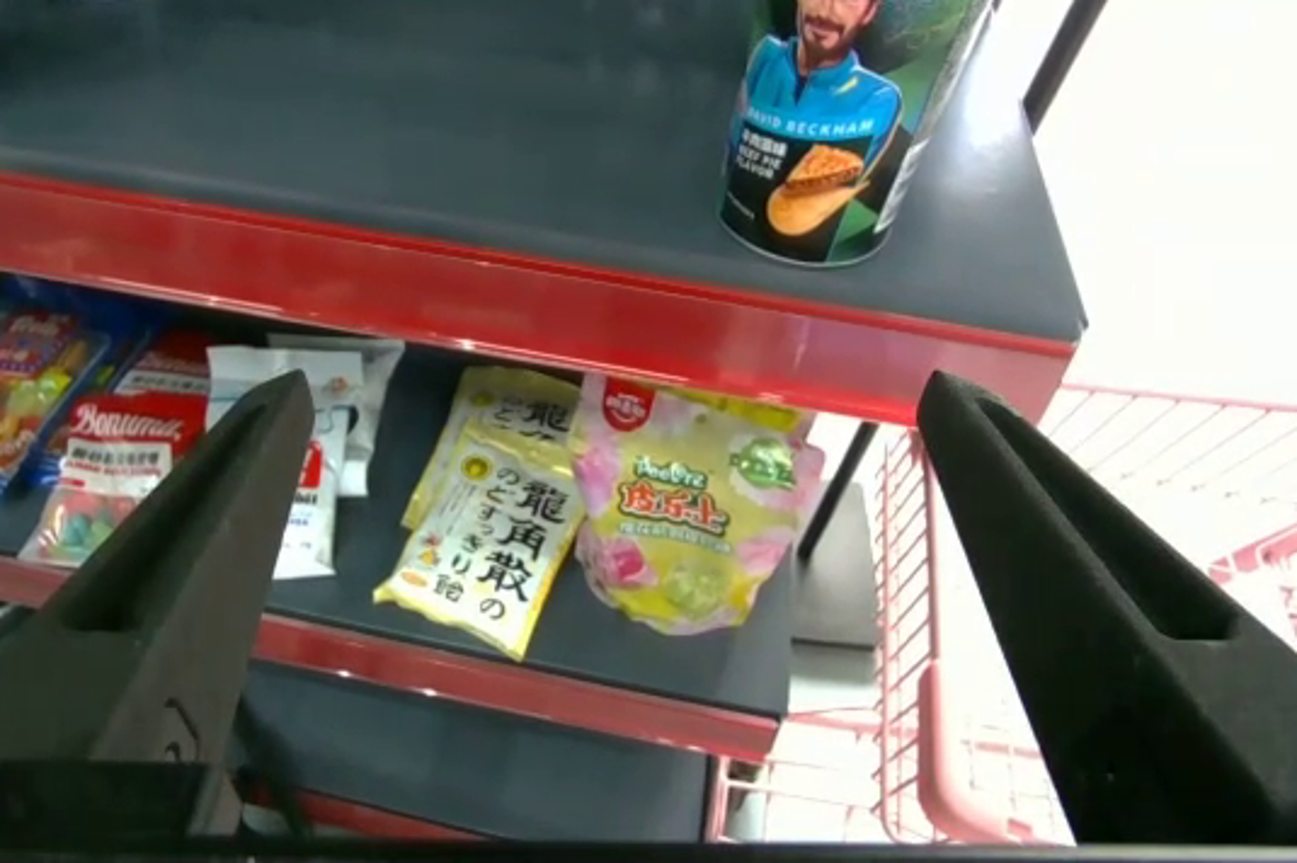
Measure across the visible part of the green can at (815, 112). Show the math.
Real span ≈ 6.1 cm
Endpoints: (738, 99), (929, 133)
Span in the image = sqrt((929 - 738)^2 + (133 - 99)^2) = 194 px
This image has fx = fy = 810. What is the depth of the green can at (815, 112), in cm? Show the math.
Distance from the camera = focal length * real span / span in the image = 810 * 6.1 / 194 = 25.5 cm
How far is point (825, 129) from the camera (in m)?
0.252
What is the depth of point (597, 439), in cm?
57.9
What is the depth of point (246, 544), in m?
0.098
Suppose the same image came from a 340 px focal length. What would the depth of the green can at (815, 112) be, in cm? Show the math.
Distance from the camera = focal length * real span / span in the image = 340 * 6.1 / 194 = 10.7 cm
